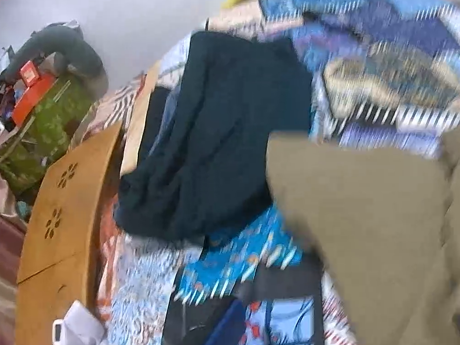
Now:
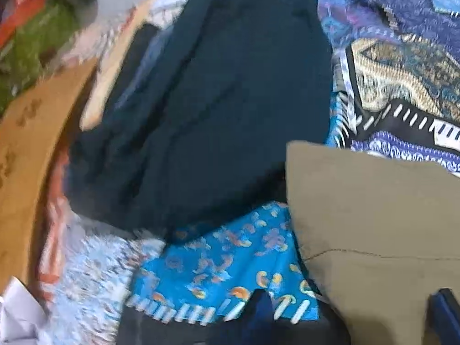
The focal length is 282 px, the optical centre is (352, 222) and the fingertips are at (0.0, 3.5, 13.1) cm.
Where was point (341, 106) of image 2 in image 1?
[318, 120]
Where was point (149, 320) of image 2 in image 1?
[192, 306]
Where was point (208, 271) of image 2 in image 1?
[234, 259]
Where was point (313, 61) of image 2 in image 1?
[296, 90]
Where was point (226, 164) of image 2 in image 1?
[239, 180]
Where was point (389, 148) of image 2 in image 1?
[356, 143]
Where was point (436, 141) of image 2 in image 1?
[399, 128]
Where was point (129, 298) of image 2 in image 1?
[175, 293]
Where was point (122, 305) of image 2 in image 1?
[169, 299]
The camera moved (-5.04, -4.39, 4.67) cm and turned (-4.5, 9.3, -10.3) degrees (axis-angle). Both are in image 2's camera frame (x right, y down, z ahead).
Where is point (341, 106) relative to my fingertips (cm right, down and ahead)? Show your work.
In image 1: (318, 120)
Lens distortion: small
Without the rotation = (318, 120) rotated by (4.5, -9.3, 10.3) degrees = (291, 82)
Disparity in x = 291 - 341 = -50 px
Pixels from centre = 291 - 352 = -61 px
Depth = (focal length × move right - pixels from centre × move ahead) / disparity = (282 × (-5.04) - (-61) × 4.67) / (-50) = (-1421.28 - (-284.87)) / (-50) = -1136.41 / (-50) = 22.7 cm
Right of the camera ≈ -1.0 cm
Down from the camera ≈ -10.0 cm
From the fingertips = (right, down, depth) - fingertips = (-1.0, -10.0, 22.7) - (0.0, 3.5, 13.1) = (-1.0, -13.5, 9.6) cm
Between the fingers? no
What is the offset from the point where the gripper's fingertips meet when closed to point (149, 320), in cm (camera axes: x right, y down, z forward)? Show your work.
In image 1: (192, 306)
Lens distortion: too large to triangulate
Depth by eye ≈ 16.7 cm
Right of the camera ≈ -15.8 cm
Down from the camera ≈ 7.7 cm
From the fingertips = (right, down, depth) - fingertips = (-15.8, 7.7, 16.7) - (0.0, 3.5, 13.1) = (-15.8, 4.2, 3.6) cm
Between the fingers? no
